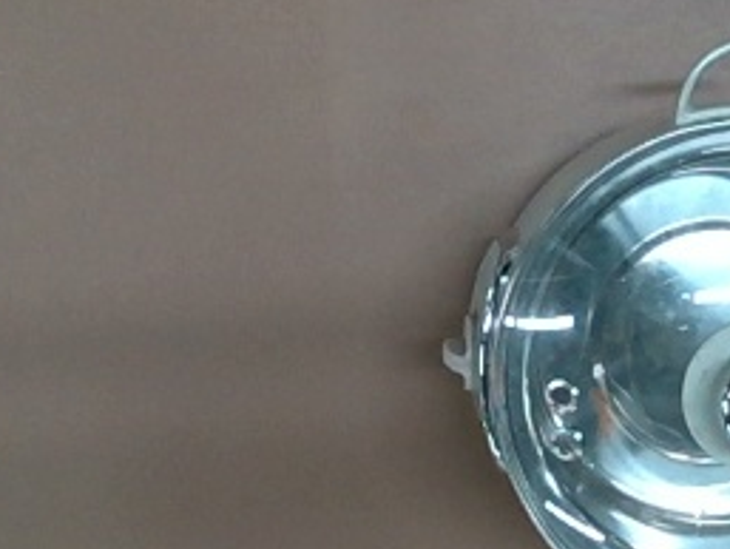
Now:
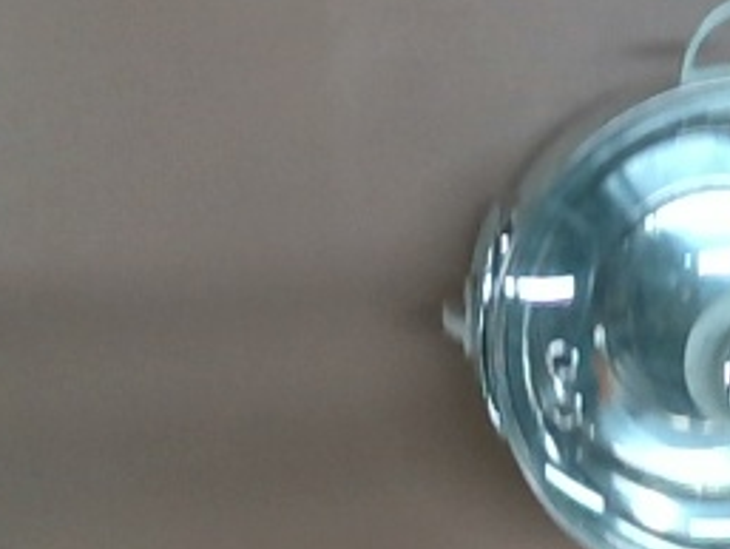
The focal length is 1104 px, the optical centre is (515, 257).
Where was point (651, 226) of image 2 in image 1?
[649, 262]
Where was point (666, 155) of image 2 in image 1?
[662, 191]
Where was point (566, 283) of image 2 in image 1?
[565, 319]
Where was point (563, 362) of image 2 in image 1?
[562, 397]
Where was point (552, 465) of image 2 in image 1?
[552, 499]
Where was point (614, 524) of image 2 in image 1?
out of view
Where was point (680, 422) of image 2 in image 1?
[678, 456]
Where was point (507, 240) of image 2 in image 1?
[506, 277]
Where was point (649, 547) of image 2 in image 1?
out of view
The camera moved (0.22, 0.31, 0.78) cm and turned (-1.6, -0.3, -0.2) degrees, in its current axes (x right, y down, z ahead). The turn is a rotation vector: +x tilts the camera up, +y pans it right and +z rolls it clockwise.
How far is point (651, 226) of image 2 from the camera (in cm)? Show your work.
Same point in image 1: (649, 262)
Lens distortion: small
Without the rotation = (649, 262) rotated by (1.6, 0.3, 0.2) degrees = (655, 232)
Parallax in y = 232 - 226 = 6 px, too small to triangulate
Depth ≈ 57.7 cm
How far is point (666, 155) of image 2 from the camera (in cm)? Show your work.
Same point in image 1: (662, 191)
Lens distortion: small
Without the rotation = (662, 191) rotated by (1.6, 0.3, 0.2) degrees = (668, 160)
Parallax in y = 160 - 155 = 5 px, too small to triangulate
Depth ≈ 55.7 cm
